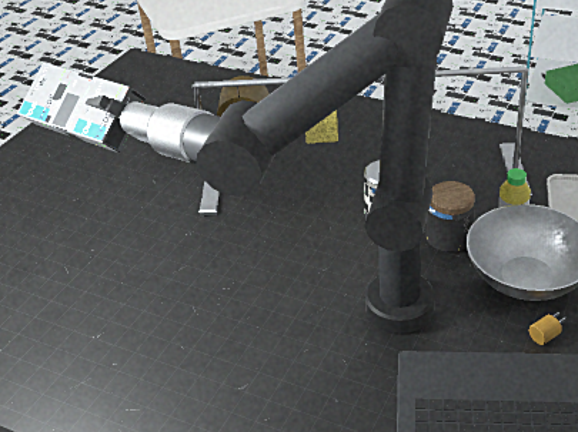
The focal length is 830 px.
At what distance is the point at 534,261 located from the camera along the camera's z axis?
129.8cm

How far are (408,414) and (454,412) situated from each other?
0.196ft

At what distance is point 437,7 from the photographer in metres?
0.902

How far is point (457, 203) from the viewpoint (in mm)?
1285

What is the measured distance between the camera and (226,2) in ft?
8.066

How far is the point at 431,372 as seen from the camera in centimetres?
113.9

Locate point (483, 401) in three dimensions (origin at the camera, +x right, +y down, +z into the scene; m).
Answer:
(0.258, 0.246, 1.093)

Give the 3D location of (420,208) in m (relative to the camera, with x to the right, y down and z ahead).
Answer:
(0.175, -0.009, 1.089)

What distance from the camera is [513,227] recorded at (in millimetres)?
1322

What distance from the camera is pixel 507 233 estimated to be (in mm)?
1322

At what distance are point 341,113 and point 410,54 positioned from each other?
763 millimetres

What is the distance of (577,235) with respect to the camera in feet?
4.172

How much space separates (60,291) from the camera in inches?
53.13

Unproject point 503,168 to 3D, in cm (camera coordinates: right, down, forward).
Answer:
(39.5, -8.6, 149.7)
